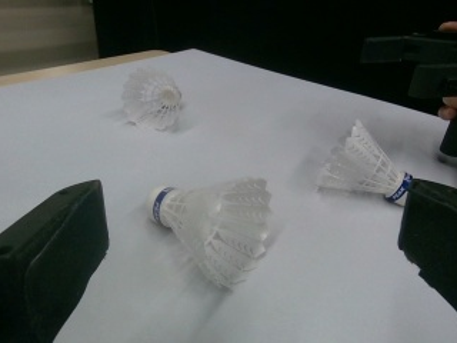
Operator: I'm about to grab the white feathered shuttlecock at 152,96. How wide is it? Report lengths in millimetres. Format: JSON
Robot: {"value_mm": 66}
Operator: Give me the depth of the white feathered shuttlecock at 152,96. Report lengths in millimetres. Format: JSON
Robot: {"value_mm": 352}
